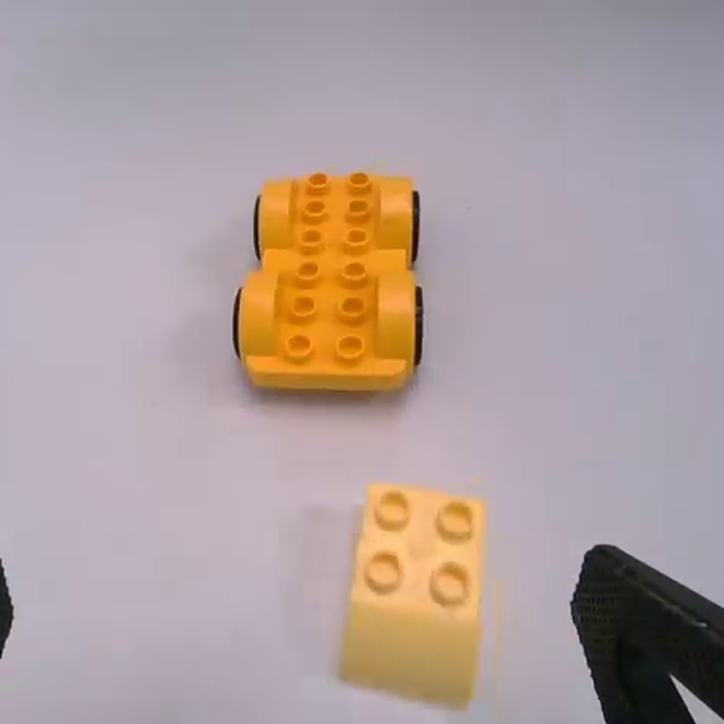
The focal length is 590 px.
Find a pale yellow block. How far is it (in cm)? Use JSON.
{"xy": [415, 605], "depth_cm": 13.8}
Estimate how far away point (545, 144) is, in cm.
26.4
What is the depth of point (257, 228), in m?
0.218
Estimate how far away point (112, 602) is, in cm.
17.0
